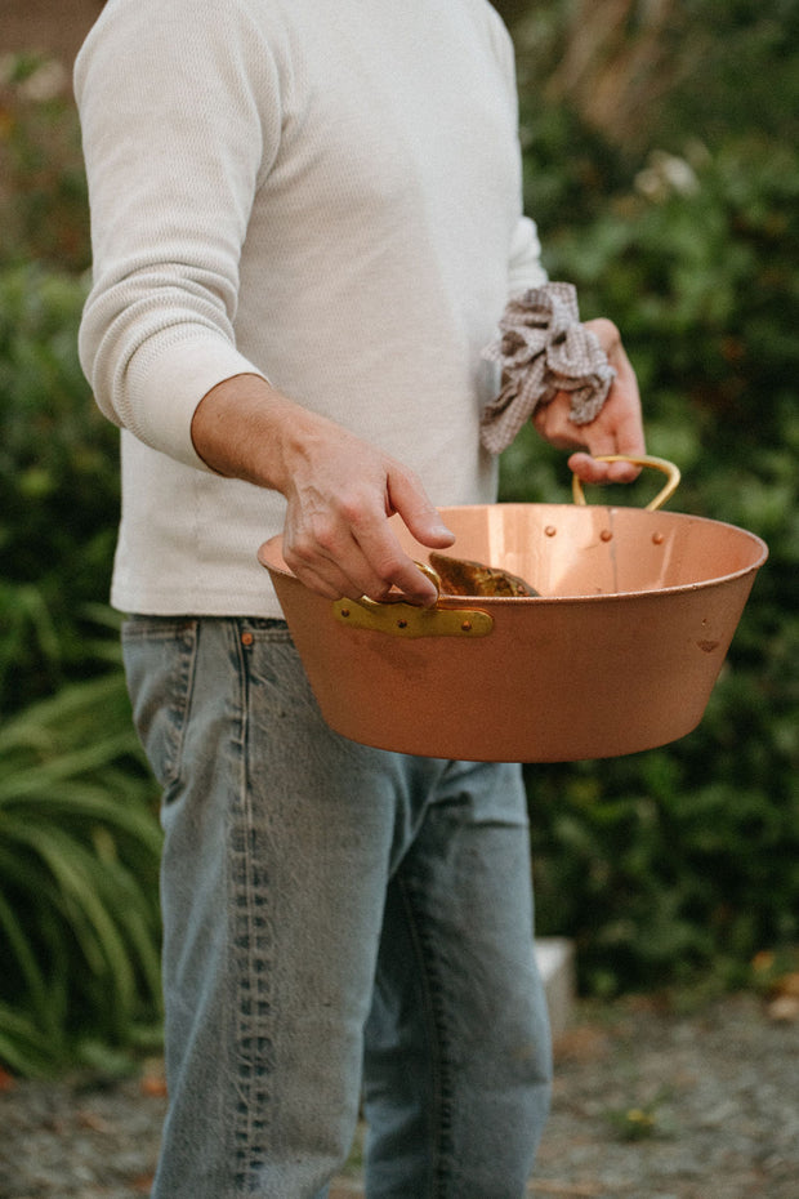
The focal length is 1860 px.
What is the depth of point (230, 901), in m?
1.444
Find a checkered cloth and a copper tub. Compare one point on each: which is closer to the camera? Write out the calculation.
Checkered cloth: pixel (544, 362), depth ≈ 160.5 cm
Copper tub: pixel (538, 649), depth ≈ 126.7 cm
Compare the depths: 126.7 < 160.5
Closer to the camera: copper tub
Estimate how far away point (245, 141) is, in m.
1.358
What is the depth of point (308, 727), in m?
1.465
